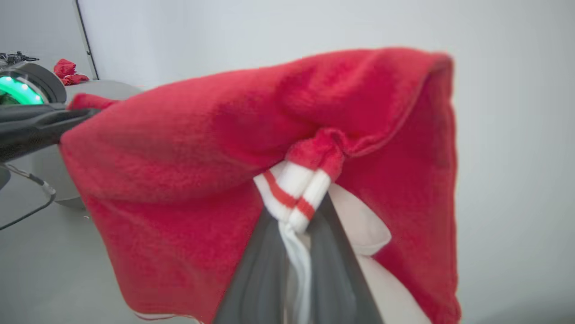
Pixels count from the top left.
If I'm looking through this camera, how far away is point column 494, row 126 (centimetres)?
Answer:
Approximately 34.8 centimetres.
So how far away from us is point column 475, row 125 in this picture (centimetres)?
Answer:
Approximately 36.7 centimetres.
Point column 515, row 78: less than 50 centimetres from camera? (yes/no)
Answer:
Yes.
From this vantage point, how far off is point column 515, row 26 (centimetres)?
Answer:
Approximately 29.5 centimetres.
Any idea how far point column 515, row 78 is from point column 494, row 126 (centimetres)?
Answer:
Approximately 7.5 centimetres.
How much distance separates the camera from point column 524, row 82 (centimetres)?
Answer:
Approximately 30.7 centimetres.
